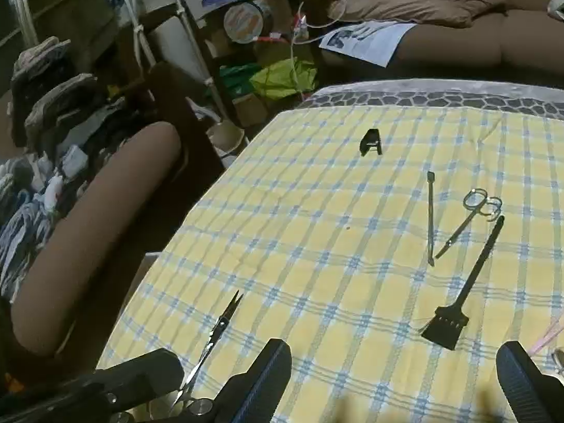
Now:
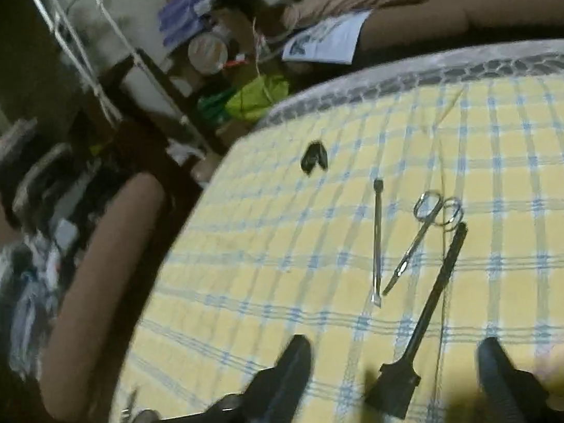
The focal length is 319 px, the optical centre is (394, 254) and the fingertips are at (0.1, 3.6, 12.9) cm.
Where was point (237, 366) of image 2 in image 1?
[286, 301]
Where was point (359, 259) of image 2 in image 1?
[416, 228]
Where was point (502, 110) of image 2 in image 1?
[534, 141]
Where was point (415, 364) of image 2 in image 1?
[464, 309]
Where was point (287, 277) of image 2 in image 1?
[346, 233]
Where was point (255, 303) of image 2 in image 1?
[310, 249]
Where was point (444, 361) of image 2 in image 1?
[485, 311]
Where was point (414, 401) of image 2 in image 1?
[463, 336]
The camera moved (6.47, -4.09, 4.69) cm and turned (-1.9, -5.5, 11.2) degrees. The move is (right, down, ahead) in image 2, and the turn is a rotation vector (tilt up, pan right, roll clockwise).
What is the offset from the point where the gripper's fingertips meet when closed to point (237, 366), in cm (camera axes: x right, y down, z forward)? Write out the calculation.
In image 1: (286, 301)
Lens distortion: too large to triangulate
Depth by eye ≈ 21.2 cm
Right of the camera ≈ -12.0 cm
Down from the camera ≈ 8.6 cm
Offset = (right, down, depth) − fingertips = (-12.0, 8.6, 21.2) − (0.1, 3.6, 12.9) = (-12.1, 5.0, 8.3) cm
Between the fingers? no
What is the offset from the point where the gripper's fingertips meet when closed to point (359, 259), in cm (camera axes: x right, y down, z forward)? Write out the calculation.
In image 1: (416, 228)
Lens distortion: small
With the camera's turn undone = (416, 228) rotated by (1.9, 5.5, -11.2) degrees = (440, 210)
Parallax in x = 440 − 359 = 81 px
Pixels from centre = 440 − 394 = 46 px
Depth = (focal length × move right − pixels from centre × move ahead) ÷ parallax = (319 × 6.47 − 46 × 4.69) ÷ 81 = (2063.93 − 215.74) ÷ 81 = 1848.19 ÷ 81 = 22.8 cm
Right of the camera = (x − centre x) × depth ÷ focal length = (359 − 394) × 22.8 ÷ 319 = -2.5 cm
Down from the camera = (y − centre y) × depth ÷ focal length = (259 − 254) × 22.8 ÷ 319 = 0.4 cm
Offset = (right, down, depth) − fingertips = (-2.5, 0.4, 22.8) − (0.1, 3.6, 12.9) = (-2.6, -3.2, 9.9) cm
Between the fingers? no
